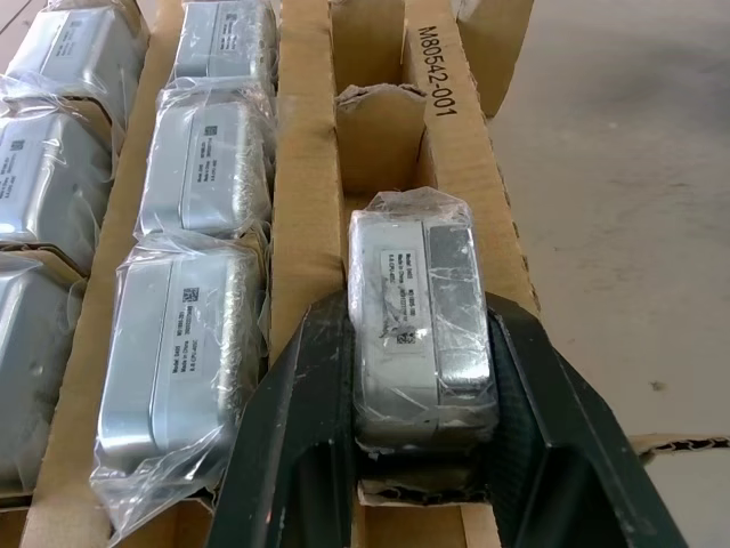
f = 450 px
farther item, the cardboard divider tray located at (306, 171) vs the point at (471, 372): cardboard divider tray located at (306, 171)
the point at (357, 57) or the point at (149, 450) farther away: point at (357, 57)
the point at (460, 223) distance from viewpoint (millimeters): 85
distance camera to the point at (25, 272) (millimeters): 93
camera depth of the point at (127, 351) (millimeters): 83
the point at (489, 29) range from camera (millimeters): 152
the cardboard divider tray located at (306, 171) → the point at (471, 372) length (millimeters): 73
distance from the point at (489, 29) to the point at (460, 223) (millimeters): 102
